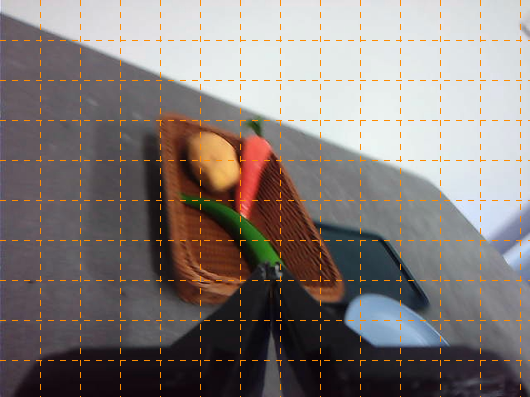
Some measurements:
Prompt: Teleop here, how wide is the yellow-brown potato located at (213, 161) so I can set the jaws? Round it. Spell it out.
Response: Six centimetres

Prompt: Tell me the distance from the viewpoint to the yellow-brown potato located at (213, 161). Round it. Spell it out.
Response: Forty-seven centimetres

